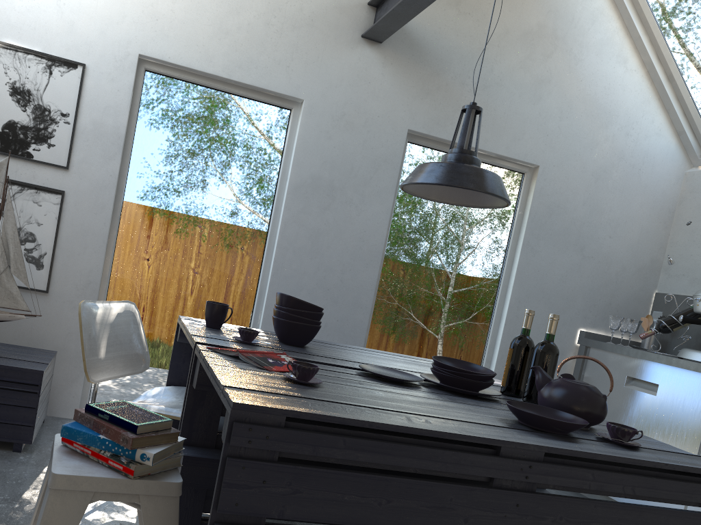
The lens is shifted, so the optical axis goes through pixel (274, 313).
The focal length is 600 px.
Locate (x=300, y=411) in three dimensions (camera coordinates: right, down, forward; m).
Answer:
(0.05, 0.22, 1.35)

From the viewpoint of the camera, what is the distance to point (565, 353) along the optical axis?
13.9 feet

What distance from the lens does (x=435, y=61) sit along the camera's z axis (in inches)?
148

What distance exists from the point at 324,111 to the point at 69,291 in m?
1.86

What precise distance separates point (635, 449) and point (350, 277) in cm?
223

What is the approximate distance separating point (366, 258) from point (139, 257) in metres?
1.41

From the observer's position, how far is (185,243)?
3623mm

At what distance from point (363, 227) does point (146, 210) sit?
1336 mm

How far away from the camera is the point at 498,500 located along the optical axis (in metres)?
1.49

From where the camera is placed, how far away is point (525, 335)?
2.33 m

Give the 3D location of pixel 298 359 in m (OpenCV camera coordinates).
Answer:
(0.08, 0.17, 2.19)

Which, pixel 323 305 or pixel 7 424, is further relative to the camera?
pixel 323 305

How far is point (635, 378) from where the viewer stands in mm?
3815

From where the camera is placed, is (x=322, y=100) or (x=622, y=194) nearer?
(x=322, y=100)

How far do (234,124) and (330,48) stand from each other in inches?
29.0

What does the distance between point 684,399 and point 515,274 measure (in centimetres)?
122

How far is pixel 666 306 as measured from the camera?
4.24m

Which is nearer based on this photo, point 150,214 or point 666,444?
point 666,444

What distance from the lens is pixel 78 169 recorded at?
132 inches

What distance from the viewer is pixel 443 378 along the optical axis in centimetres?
214

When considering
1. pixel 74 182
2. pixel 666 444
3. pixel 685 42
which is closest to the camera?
pixel 666 444

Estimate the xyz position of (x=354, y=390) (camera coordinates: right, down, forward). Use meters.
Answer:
(0.23, 0.23, 1.78)

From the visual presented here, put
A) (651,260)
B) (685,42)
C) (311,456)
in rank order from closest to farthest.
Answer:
(311,456) → (685,42) → (651,260)
